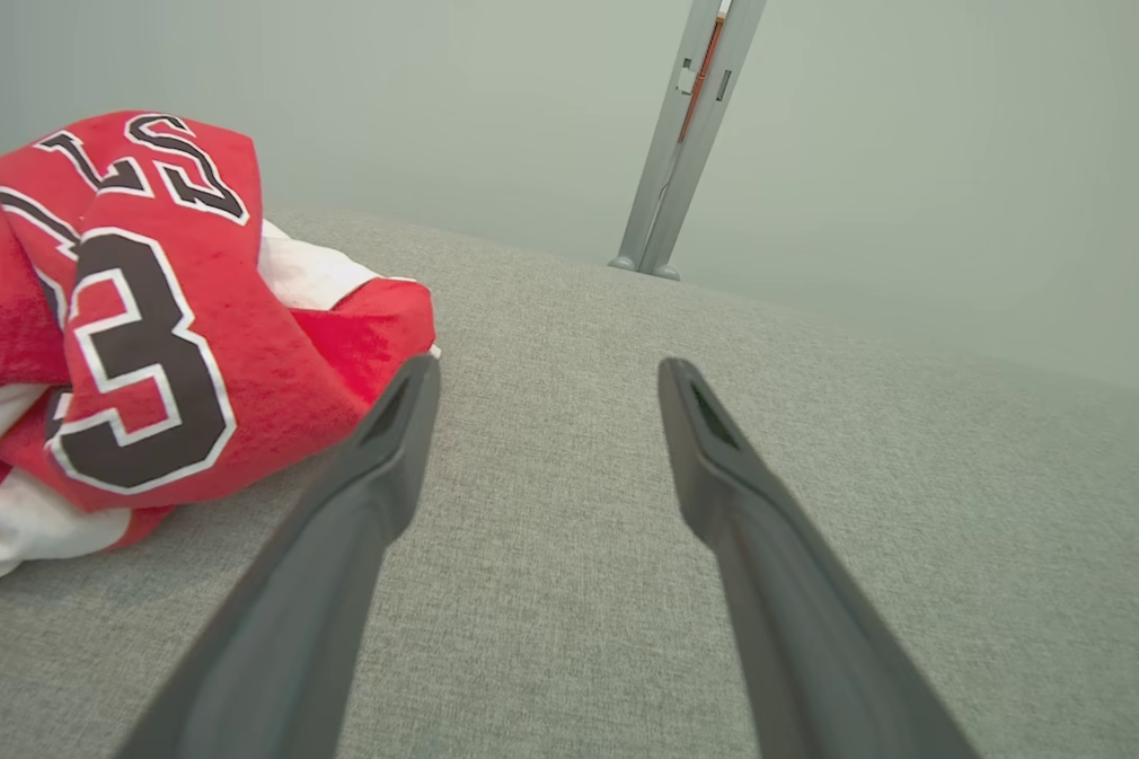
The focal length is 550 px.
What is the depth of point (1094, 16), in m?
0.586
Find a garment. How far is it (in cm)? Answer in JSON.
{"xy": [98, 350], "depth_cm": 14.4}
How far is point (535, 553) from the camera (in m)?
0.218
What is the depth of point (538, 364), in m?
0.314
